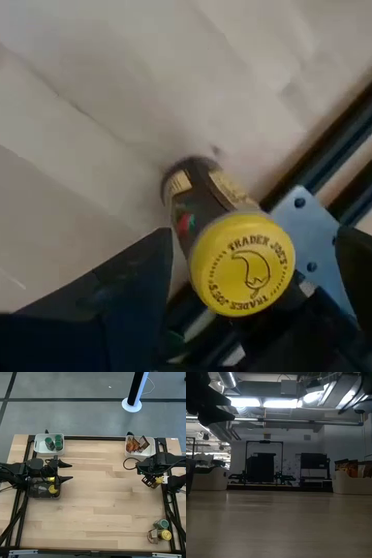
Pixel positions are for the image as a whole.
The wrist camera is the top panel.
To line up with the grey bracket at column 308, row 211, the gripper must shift right.
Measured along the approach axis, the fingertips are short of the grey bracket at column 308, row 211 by 14.0 cm.
